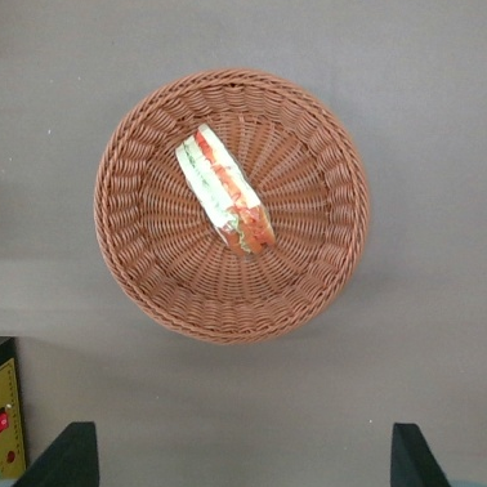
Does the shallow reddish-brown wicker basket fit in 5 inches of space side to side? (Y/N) N
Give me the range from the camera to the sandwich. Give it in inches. 18.5 inches
